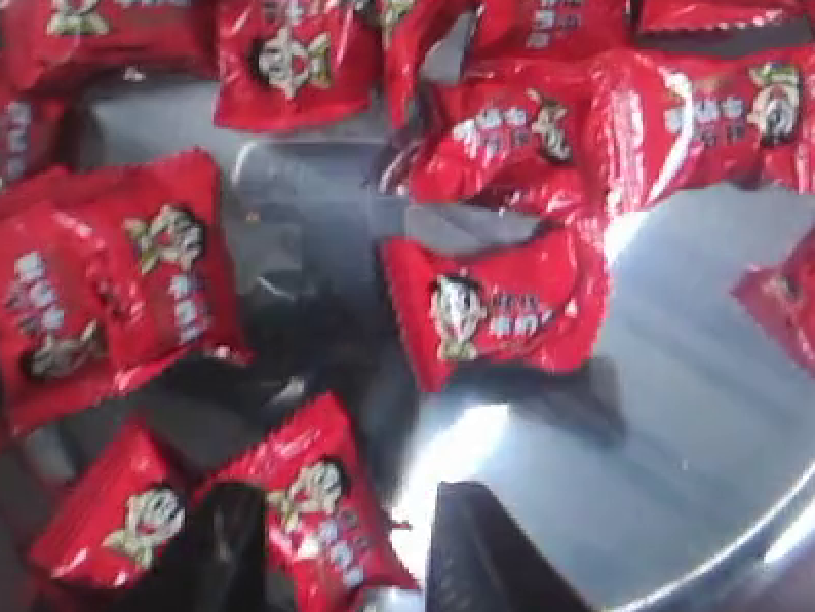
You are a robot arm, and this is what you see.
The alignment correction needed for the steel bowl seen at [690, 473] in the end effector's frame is 0.069 m to the right and 0.035 m down.
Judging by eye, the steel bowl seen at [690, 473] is 0.205 m from the camera.
